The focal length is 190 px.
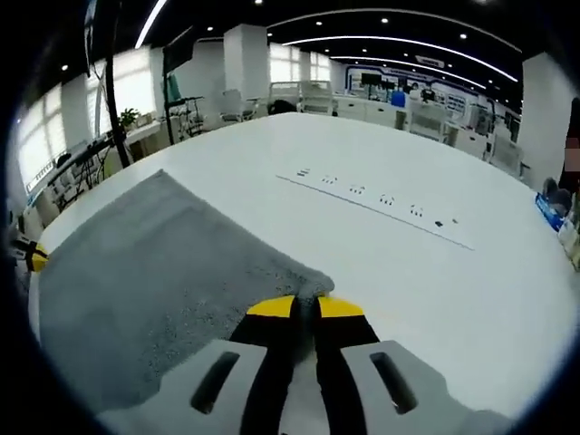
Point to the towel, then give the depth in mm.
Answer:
(154, 281), 119 mm

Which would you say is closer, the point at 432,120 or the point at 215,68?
the point at 432,120

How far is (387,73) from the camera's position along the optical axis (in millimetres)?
4535

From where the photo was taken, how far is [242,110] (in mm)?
2896

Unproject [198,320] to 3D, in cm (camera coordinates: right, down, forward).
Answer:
(-6.7, 7.3, 10.0)

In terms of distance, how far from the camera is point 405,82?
12.619 feet

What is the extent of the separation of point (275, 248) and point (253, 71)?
445.6 cm

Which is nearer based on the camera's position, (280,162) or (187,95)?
(280,162)

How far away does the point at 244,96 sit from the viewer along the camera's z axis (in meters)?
3.37

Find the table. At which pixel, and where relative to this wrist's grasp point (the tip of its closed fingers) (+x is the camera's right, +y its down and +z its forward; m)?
(435, 290), offset (0.101, 0.010, -0.008)

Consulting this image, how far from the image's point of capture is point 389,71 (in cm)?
445.2

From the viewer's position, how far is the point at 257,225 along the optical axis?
189 millimetres

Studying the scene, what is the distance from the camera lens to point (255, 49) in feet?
9.85

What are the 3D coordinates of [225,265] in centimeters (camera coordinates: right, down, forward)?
(-5.8, 4.2, 13.9)

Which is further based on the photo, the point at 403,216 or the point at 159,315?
the point at 403,216

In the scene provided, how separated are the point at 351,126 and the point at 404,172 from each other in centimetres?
36.6

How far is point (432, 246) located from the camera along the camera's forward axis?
0.16 m

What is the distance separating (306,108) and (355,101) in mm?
691

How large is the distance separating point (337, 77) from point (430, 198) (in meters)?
6.65
